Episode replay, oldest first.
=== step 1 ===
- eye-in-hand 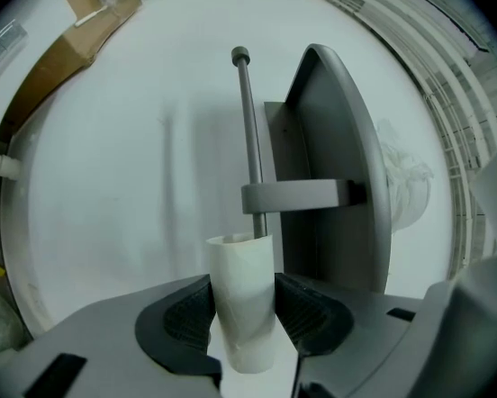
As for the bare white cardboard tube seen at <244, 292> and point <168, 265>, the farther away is point <168, 265>.
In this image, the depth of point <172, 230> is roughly 6 inches.
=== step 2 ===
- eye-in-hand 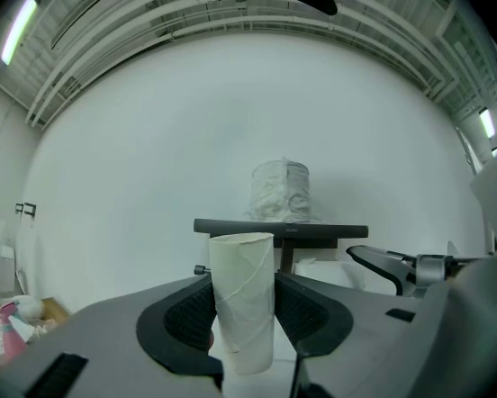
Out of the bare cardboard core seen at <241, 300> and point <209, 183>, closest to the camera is the bare cardboard core seen at <241, 300>.
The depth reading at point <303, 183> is 8 inches.
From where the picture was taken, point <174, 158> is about 14 inches away.
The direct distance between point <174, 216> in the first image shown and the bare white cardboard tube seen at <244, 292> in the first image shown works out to 6 inches.
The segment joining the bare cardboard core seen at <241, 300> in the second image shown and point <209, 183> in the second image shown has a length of 12 inches.
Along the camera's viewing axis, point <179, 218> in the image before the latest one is 7 inches out.
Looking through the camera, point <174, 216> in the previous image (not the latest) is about 7 inches away.
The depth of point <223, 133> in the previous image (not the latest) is 7 inches.
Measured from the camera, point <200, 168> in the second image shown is 14 inches away.
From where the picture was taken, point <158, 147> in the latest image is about 15 inches away.
